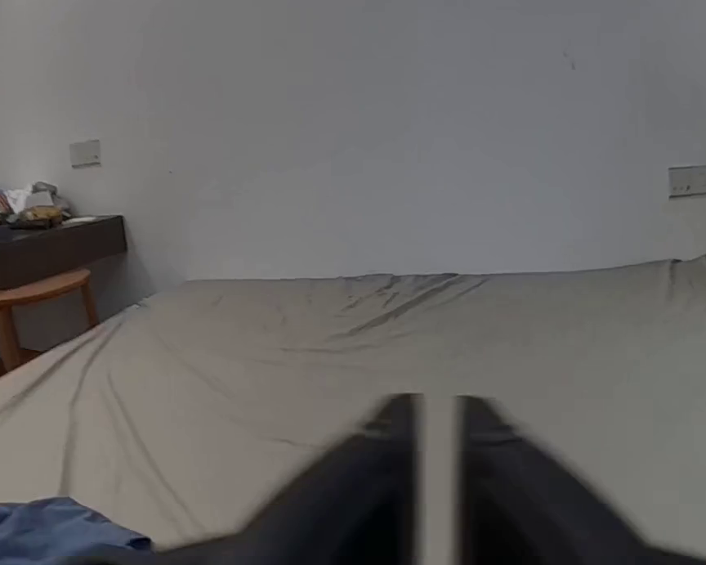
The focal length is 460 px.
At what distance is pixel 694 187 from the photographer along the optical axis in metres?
1.15

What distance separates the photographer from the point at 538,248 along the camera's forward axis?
1.33 meters

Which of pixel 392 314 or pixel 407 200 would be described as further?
pixel 407 200

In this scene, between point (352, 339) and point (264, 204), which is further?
point (264, 204)

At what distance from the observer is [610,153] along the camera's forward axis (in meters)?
1.20

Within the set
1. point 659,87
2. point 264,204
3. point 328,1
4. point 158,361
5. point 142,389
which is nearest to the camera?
point 142,389

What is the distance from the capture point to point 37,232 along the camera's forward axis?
4.379 ft

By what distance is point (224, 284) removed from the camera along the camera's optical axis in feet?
5.15

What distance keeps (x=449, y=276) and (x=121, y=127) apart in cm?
131.8

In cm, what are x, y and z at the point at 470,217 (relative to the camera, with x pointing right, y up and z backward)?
(35.1, 19.4, -135.8)

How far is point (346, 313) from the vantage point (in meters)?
1.19

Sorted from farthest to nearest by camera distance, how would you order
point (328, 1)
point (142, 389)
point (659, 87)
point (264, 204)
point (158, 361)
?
1. point (264, 204)
2. point (328, 1)
3. point (659, 87)
4. point (158, 361)
5. point (142, 389)

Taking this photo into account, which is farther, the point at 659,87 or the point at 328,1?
the point at 328,1

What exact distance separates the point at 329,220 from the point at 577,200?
77.4 cm

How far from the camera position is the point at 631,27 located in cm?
106.9

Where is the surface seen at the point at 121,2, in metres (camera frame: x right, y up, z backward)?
(-0.956, 1.008, -1.457)

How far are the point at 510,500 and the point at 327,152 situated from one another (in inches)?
55.80

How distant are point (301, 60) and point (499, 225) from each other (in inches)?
31.86

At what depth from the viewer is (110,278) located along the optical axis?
1.78 meters

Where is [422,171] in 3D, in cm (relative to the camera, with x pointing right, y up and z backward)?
(20.4, 33.3, -135.7)

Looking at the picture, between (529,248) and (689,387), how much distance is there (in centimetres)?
79.4

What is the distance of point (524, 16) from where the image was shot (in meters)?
1.15

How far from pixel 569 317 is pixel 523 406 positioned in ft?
1.28
